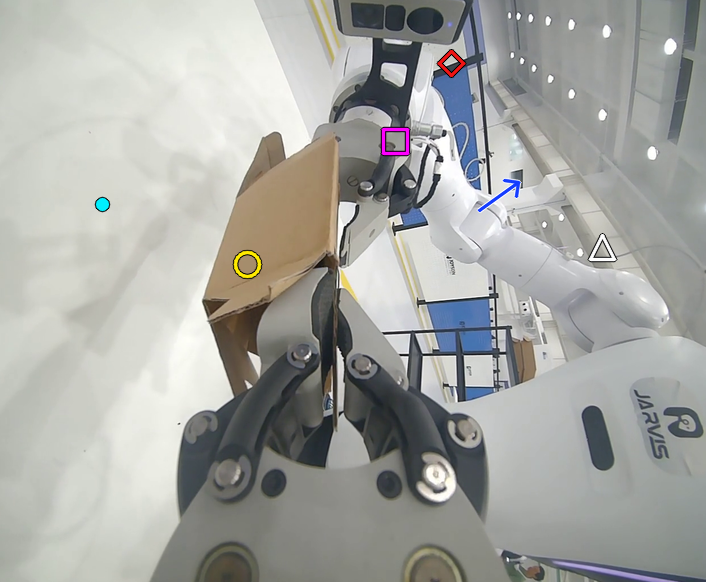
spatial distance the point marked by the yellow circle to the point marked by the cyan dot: 0.2 metres
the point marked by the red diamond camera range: 2.3 metres
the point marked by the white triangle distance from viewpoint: 4.3 metres
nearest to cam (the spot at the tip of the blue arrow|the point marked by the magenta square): the point marked by the magenta square
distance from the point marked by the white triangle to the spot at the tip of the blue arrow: 1.9 metres
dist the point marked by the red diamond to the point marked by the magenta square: 2.9 metres
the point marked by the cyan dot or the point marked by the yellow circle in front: the point marked by the yellow circle
